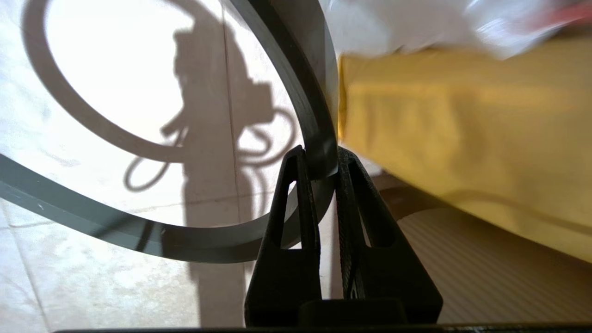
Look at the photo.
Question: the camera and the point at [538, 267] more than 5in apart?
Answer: Yes.

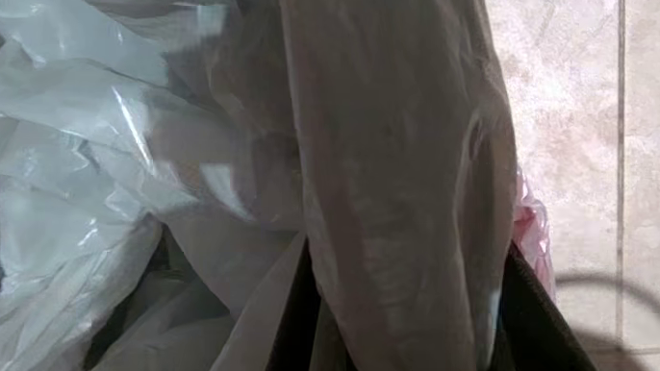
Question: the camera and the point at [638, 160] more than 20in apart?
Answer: No.

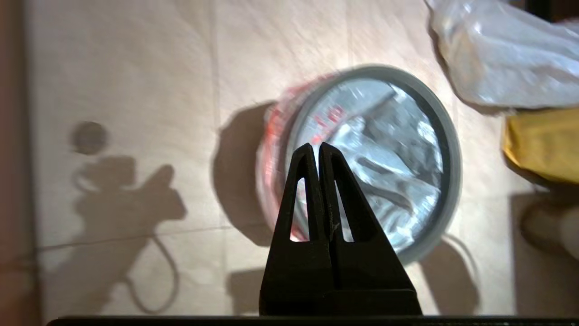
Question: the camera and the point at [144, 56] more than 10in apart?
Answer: Yes.

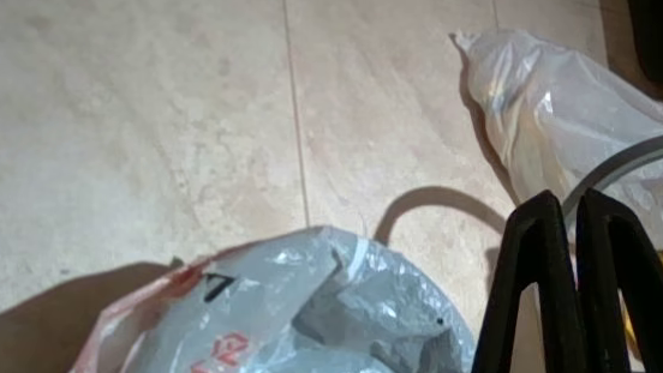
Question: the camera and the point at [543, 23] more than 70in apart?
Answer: No.

